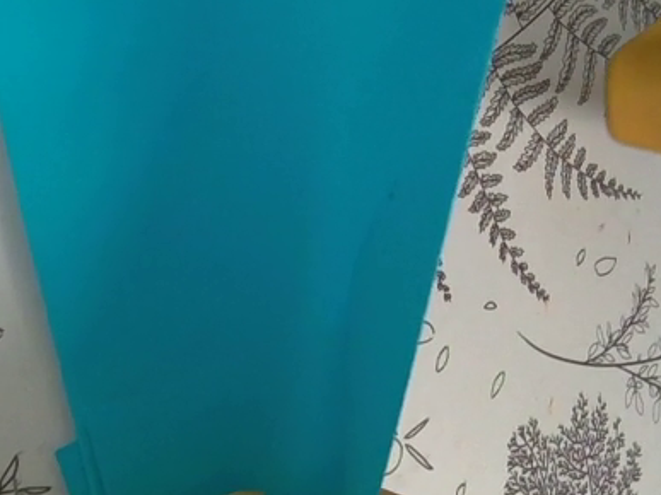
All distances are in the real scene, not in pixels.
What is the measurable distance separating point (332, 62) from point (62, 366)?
0.179 feet

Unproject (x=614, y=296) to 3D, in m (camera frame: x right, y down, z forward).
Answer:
(0.063, 0.011, 0.154)

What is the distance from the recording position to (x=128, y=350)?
3.33 inches

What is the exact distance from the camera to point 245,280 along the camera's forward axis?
9.3 centimetres

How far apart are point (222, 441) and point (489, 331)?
0.06 m

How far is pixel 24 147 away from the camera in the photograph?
0.08 meters

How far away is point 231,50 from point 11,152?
0.03 metres

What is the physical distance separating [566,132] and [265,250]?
84mm

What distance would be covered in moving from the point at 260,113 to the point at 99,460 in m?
0.05

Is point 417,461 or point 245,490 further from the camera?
point 417,461

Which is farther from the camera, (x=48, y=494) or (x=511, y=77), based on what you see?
(x=511, y=77)

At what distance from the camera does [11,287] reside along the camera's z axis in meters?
0.08

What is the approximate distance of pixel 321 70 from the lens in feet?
0.31

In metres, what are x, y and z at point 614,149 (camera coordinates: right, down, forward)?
(0.065, -0.022, 0.158)

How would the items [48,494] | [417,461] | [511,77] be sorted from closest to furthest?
[48,494] < [417,461] < [511,77]

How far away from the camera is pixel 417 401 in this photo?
0.12 meters

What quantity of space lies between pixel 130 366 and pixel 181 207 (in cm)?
2.2

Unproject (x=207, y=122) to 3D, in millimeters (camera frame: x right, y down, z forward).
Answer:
(-17, -17, 92)

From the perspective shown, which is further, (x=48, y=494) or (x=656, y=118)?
(x=656, y=118)

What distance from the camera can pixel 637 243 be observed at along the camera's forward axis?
161 mm

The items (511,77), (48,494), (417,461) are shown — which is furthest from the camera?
(511,77)

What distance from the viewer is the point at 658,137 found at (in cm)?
12.3

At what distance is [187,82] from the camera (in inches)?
3.57
